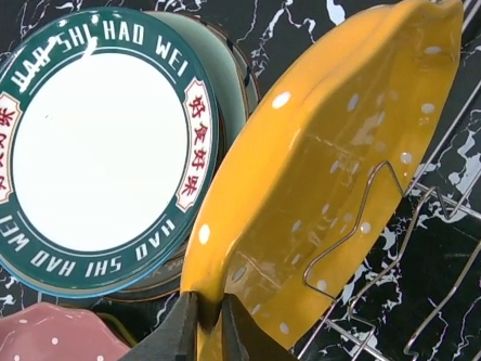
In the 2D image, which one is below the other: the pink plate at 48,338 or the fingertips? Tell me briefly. In the 2D image, the pink plate at 48,338 is below the fingertips.
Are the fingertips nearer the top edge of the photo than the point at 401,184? No.
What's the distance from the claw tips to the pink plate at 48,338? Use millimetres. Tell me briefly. Close to 260 millimeters.
